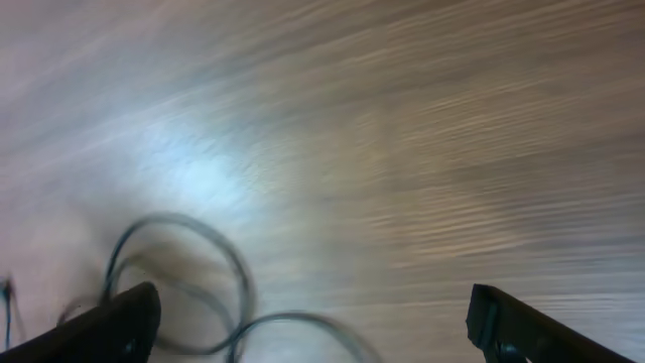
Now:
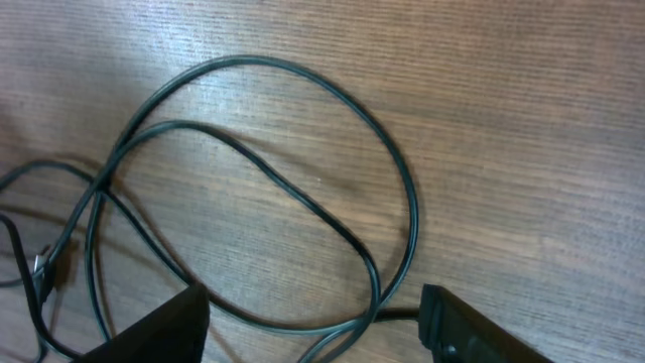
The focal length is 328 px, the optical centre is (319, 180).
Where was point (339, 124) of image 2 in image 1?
[192, 234]
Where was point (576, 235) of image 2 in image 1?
[309, 251]
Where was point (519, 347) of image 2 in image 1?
on the gripper
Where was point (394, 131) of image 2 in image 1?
[215, 229]
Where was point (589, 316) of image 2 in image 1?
[334, 289]
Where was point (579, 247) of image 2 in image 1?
[313, 256]
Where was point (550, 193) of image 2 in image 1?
[288, 234]
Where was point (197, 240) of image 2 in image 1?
hidden
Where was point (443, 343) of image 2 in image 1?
on the gripper
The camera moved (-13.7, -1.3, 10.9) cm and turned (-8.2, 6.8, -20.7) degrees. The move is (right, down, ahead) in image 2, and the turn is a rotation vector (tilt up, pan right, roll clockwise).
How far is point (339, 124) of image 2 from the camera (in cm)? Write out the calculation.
In image 1: (192, 234)
Lens distortion: small
With the camera's turn undone = (192, 234) rotated by (8.2, -6.8, 20.7) degrees = (143, 131)
Shift in x = 143 − 339 = -196 px
Pixels from centre = 143 − 319 = -176 px
Depth = (focal length × move right − pixels from centre × move ahead) ÷ shift = (328 × (-13.7) − (-176) × 10.9) ÷ (-196) = (-4493.6 − (-1918.4)) ÷ (-196) = -2575.2 ÷ (-196) = 13.1 cm
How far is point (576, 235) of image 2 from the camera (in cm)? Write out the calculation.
In image 1: (309, 251)
Lens distortion: small
With the camera's turn undone = (309, 251) rotated by (8.2, -6.8, 20.7) degrees = (255, 190)
Shift in x = 255 − 576 = -321 px
Pixels from centre = 255 − 319 = -64 px
Depth = (focal length × move right − pixels from centre × move ahead) ÷ shift = (328 × (-13.7) − (-64) × 10.9) ÷ (-321) = (-4493.6 − (-697.6)) ÷ (-321) = -3796 ÷ (-321) = 11.8 cm
